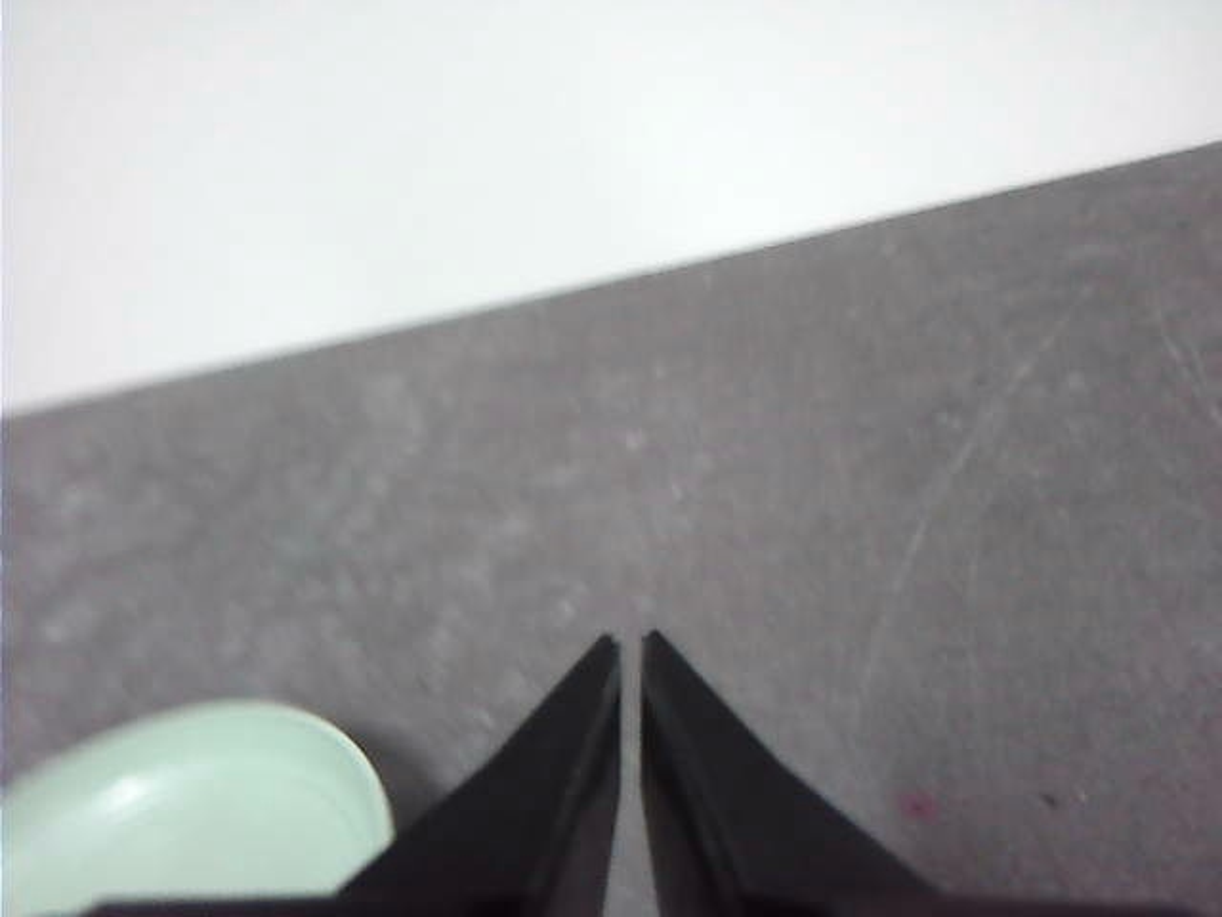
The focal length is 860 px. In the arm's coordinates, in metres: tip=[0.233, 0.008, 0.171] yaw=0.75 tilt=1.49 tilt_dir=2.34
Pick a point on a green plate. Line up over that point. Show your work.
Green plate: pixel (180, 812)
Spot straight below the gripper: below the image
Error right in the image ~ -0.210 m
Error up in the image ~ 0.133 m
Image right, in the arm's axes = (cos(yaw), sin(yaw)) = (cos(0.75), sin(0.75)) = (0.732, 0.682)
Image up, in the arm's axes = (-sin(yaw), cos(yaw)) = (-0.682, 0.732)
Move = error right * image right + error up * image up = -0.210 * (0.732, 0.682) + 0.133 * (-0.682, 0.732) = (-0.244, -0.046) m
Goal = tip + move = (0.233, 0.008) + (-0.244, -0.046) = (-0.011, -0.038) m
Distance to move = sqrt((-0.244)**2 + (-0.046)**2) = 0.248 m
Lined up before moving (within 0.02 m)? 0.248 >= 0.02, so no
